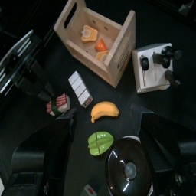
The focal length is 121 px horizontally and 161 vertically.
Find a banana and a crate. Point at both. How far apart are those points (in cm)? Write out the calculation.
Banana: pixel (106, 112), depth ≈ 37.2 cm
Crate: pixel (95, 40), depth ≈ 45.0 cm
Gap across the image ≈ 19.8 cm
Depth gap = 45.0 - 37.2 = 7.8 cm
Total distance = sqrt(gap across the image^2 + depth gap^2) = sqrt(19.8^2 + 7.8^2) = 21.3 cm
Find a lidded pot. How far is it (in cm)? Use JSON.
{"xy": [126, 166], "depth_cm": 27.6}
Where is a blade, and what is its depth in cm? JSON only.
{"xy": [145, 64], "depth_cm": 21.9}
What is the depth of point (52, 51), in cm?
52.0
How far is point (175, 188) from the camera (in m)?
0.077
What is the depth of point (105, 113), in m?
0.375
